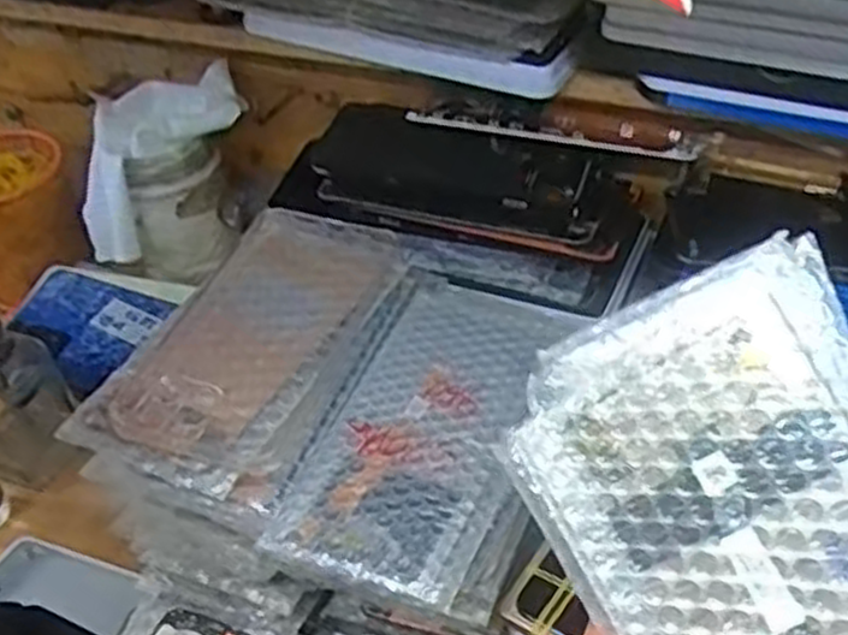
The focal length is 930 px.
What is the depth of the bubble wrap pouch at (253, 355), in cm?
46.0
